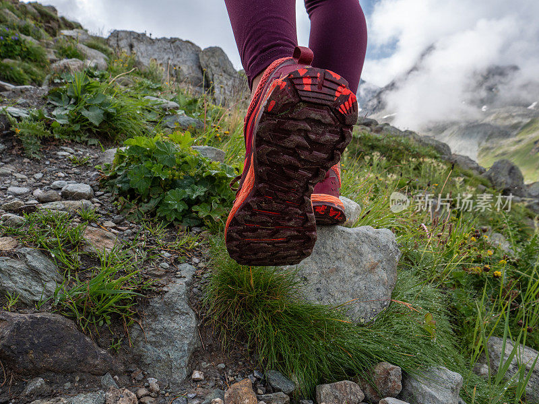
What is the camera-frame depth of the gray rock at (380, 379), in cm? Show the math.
Opposite edges: (356, 382), (401, 382)
True size across the view ≈ 5.8 cm
Size in the image = 401 − 356 = 45 px
Focal length ≈ 390 px
Distance = focal length × true size ÷ size in the image = 390 × 5.8 ÷ 45 = 50.3 cm
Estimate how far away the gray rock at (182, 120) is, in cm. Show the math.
Opposite edges: (162, 120), (203, 123)
True size across the view ≈ 30.1 cm
Size in the image = √((203 − 162)² + (123 − 120)²) = 41 px
Distance = focal length × true size ÷ size in the image = 390 × 30.1 ÷ 41 = 286.3 cm
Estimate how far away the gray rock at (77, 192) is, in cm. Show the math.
Opposite edges: (61, 191), (93, 191)
True size across the view ≈ 5.5 cm
Size in the image = 93 − 61 = 32 px
Distance = focal length × true size ÷ size in the image = 390 × 5.5 ÷ 32 = 67.0 cm
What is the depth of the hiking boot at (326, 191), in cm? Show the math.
Opposite edges: (333, 165), (341, 224)
True size across the view ≈ 8.5 cm
Size in the image = √((341 − 333)² + (224 − 165)²) = 60 px
Distance = focal length × true size ÷ size in the image = 390 × 8.5 ÷ 60 = 55.2 cm
